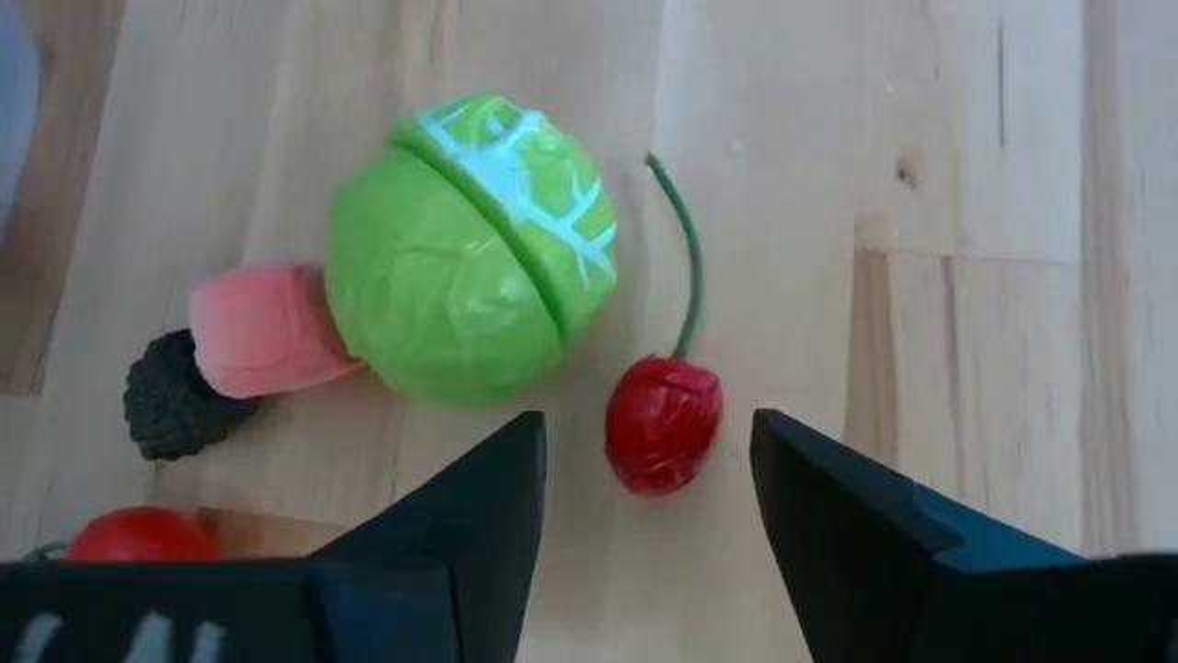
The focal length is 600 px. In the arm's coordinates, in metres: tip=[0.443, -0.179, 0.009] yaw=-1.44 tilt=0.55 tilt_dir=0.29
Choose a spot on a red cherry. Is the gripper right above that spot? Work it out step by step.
Red cherry: pixel (663, 422)
Where the gripper would land: (656, 434)
Error right in the image ≈ 0.001 m
Error up in the image ≈ 0.002 m
Image right, in the arm's axes = (cos(yaw), sin(yaw)) = (cos(-1.44), sin(-1.44)) = (0.130, -0.991)
Image up, in the arm's axes = (-sin(yaw), cos(yaw)) = (0.991, 0.130)
Move = error right * image right + error up * image up = 0.001 * (0.130, -0.991) + 0.002 * (0.991, 0.130) = (0.002, -0.001) m
New position = tip + move = (0.443, -0.179) + (0.002, -0.001) = (0.445, -0.180) m
Length of the move = sqrt(0.002^2 + (-0.001)^2) = 0.002 m
Lined up (within 0.02 m)? 0.002 < 0.02, so yes
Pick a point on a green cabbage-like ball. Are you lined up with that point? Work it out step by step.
Green cabbage-like ball: pixel (473, 275)
Where the gripper would land: (656, 434)
Error right in the image ≈ -0.027 m
Error up in the image ≈ 0.023 m
Image right, in the arm's axes = (cos(yaw), sin(yaw)) = (cos(-1.44), sin(-1.44)) = (0.130, -0.991)
Image up, in the arm's axes = (-sin(yaw), cos(yaw)) = (0.991, 0.130)
Move = error right * image right + error up * image up = -0.027 * (0.130, -0.991) + 0.023 * (0.991, 0.130) = (0.019, 0.030) m
New position = tip + move = (0.443, -0.179) + (0.019, 0.030) = (0.462, -0.149) m
Length of the move = sqrt(0.019^2 + 0.030^2) = 0.036 m
Lined up (within 0.02 m)? 0.036 >= 0.02, so no
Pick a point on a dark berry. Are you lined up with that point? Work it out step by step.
Dark berry: pixel (175, 395)
Where the gripper would land: (656, 434)
Error right in the image ≈ -0.092 m
Error up in the image ≈ 0.006 m
Image right, in the arm's axes = (cos(yaw), sin(yaw)) = (cos(-1.44), sin(-1.44)) = (0.130, -0.991)
Image up, in the arm's axes = (-sin(yaw), cos(yaw)) = (0.991, 0.130)
Move = error right * image right + error up * image up = -0.092 * (0.130, -0.991) + 0.006 * (0.991, 0.130) = (-0.006, 0.092) m
New position = tip + move = (0.443, -0.179) + (-0.006, 0.092) = (0.437, -0.087) m
Length of the move = sqrt((-0.006)^2 + 0.092^2) = 0.092 m
Lined up (within 0.02 m)? 0.092 >= 0.02, so no
